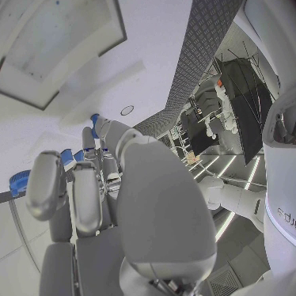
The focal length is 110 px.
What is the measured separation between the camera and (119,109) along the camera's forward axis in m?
0.15

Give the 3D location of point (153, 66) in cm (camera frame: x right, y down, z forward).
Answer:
(0.8, -7.6, 11.3)

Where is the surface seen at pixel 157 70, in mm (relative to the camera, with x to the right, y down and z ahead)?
(13, -78, 124)

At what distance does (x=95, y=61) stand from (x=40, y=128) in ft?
0.28

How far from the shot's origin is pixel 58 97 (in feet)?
0.23

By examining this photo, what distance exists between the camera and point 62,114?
88 millimetres

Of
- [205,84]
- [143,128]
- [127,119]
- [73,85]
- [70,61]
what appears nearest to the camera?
[70,61]

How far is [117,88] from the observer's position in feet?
0.36

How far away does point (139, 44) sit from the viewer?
77 mm

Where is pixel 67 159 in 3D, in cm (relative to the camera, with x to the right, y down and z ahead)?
(-13.4, 1.3, 14.6)

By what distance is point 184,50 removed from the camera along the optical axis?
0.374ft

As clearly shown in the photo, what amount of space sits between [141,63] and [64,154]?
0.16 meters

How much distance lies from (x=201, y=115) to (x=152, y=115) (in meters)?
1.99

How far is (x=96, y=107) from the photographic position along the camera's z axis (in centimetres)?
11.5

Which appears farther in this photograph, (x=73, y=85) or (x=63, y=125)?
(x=63, y=125)

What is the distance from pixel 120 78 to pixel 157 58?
4.4 centimetres

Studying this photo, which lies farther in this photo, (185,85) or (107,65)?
(185,85)

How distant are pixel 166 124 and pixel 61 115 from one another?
42.6cm

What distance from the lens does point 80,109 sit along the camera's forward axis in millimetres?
102

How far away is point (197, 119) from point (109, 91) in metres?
2.21

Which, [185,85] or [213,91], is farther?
[213,91]

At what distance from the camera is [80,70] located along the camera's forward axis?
0.07 m

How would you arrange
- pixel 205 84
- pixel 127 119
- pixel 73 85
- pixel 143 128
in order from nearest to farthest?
pixel 73 85 → pixel 127 119 → pixel 143 128 → pixel 205 84
